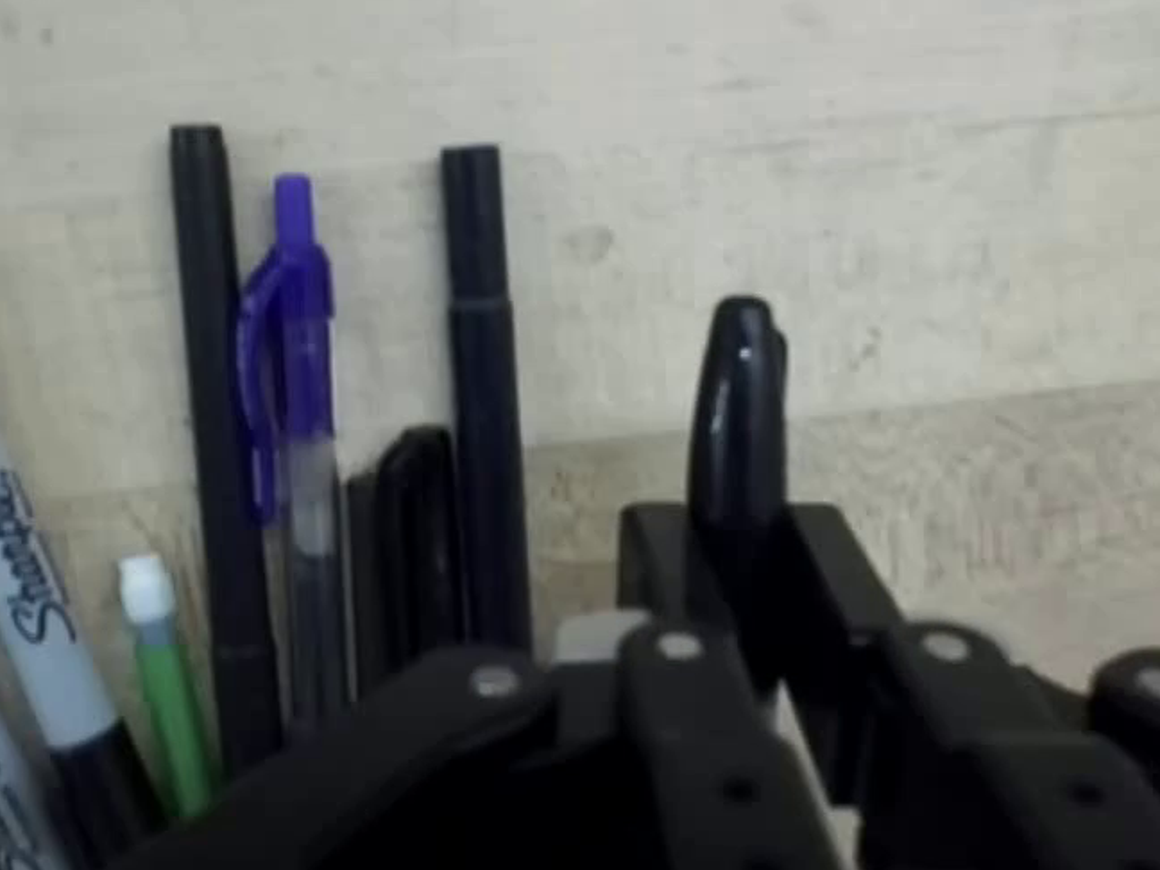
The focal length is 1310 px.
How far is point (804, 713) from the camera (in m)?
0.15
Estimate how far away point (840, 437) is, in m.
0.21
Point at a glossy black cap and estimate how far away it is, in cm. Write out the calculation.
Pixel: (736, 416)
Edges: (737, 298), (737, 570)
Size in pixels = 570 − 298 = 272 px
True size ≈ 3.3 cm
Depth = focal length × true size ÷ size in pixels = 1310 × 3.3 ÷ 272 = 15.9 cm
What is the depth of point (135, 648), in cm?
21.1
